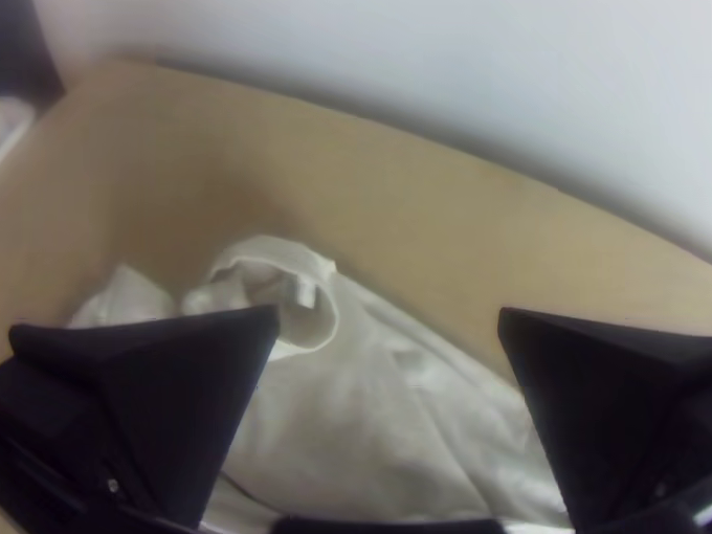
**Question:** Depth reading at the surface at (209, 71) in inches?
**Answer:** Depth: 19.1 inches.

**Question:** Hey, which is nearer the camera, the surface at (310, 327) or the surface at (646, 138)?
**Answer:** Looks like the surface at (310, 327).

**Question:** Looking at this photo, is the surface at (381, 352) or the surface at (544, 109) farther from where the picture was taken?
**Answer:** I'd go with the surface at (544, 109).

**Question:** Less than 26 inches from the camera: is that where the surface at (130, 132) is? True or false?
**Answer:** True.

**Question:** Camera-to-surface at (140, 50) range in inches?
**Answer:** About 20.2 inches.

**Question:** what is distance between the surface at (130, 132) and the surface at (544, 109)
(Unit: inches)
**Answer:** 17.5 inches or so.

